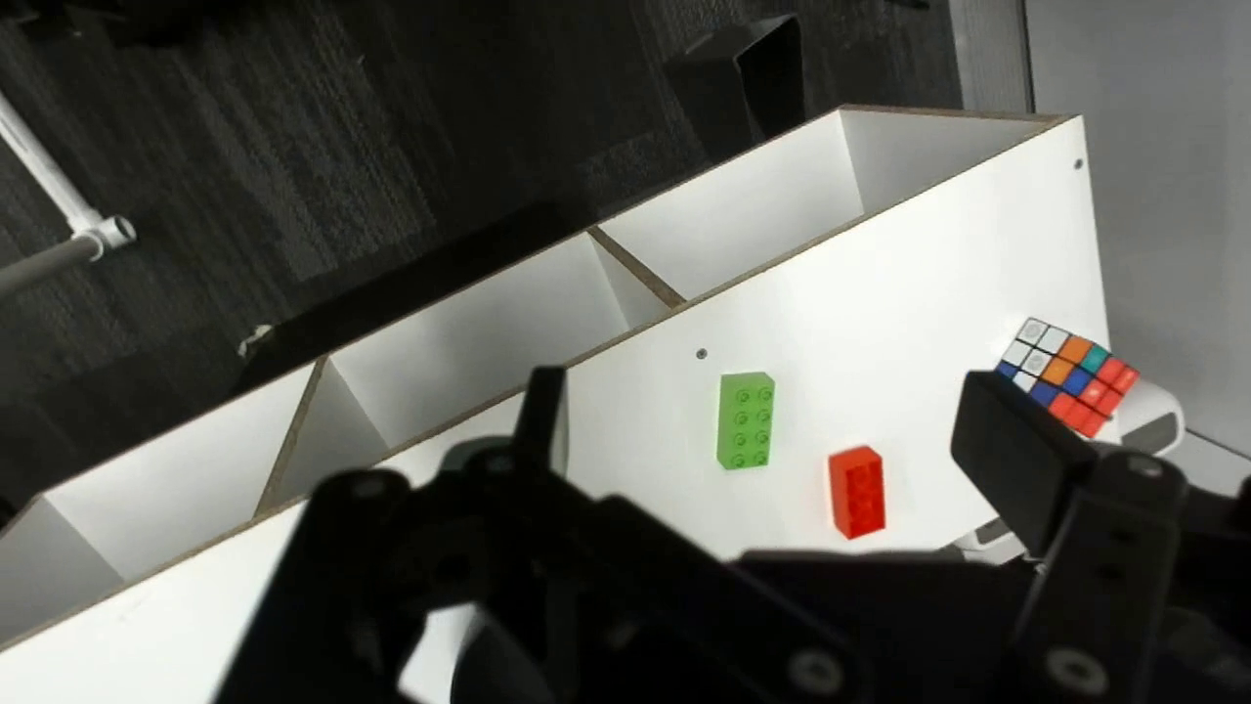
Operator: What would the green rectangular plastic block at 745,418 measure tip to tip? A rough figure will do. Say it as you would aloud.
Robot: seven centimetres
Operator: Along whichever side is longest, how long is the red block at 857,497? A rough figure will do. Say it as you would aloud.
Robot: seven centimetres
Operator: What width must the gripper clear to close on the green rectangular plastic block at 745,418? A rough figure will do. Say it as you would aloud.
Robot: four centimetres
